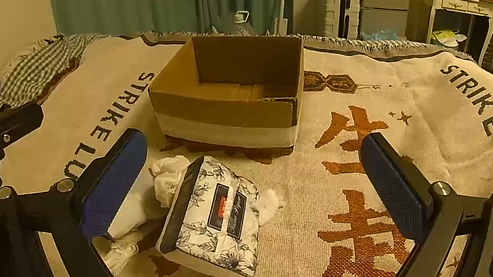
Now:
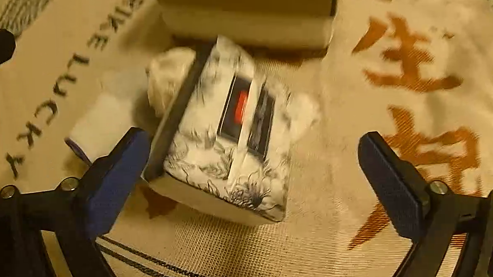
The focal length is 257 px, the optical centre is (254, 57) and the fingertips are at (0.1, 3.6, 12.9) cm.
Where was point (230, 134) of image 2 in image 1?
[215, 225]
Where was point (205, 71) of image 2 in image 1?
[197, 183]
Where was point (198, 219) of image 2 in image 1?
out of view
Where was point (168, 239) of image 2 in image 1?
out of view
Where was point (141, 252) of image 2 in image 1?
out of view
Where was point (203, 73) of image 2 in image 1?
[196, 185]
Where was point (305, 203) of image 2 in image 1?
[273, 265]
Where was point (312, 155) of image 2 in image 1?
[278, 231]
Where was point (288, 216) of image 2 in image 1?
[259, 274]
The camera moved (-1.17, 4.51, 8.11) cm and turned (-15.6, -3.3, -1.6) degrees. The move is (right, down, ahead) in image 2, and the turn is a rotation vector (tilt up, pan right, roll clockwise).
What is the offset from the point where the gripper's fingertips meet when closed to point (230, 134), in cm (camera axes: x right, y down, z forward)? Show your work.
Match in image 1: (215, 225)
Lens distortion: too large to triangulate
Depth by eye ≈ 13.7 cm
Right of the camera = (x − centre x) × depth ÷ focal length = (230 − 254) × 13.7 ÷ 257 = -1.3 cm
Down from the camera = (y − centre y) × depth ÷ focal length = (134 − 57) × 13.7 ÷ 257 = 4.1 cm
From the fingertips = (right, down, depth) − fingertips = (-1.3, 4.1, 13.7) − (0.1, 3.6, 12.9) = (-1.4, 0.5, 0.8) cm
If I closed now, would that point be between the fingertips? maybe
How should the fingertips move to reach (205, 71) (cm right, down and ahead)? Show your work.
Match in image 1: (197, 183)
Lens distortion: too large to triangulate
Depth by eye ≈ 16.1 cm
Right of the camera = (x − centre x) × depth ÷ focal length = (205 − 254) × 16.1 ÷ 257 = -3.1 cm
Down from the camera = (y − centre y) × depth ÷ focal length = (71 − 57) × 16.1 ÷ 257 = 0.9 cm
From the fingertips = (right, down, depth) − fingertips = (-3.1, 0.9, 16.1) − (0.1, 3.6, 12.9) = (-3.2, -2.7, 3.2) cm
If I closed now, would that point be between the fingertips? no
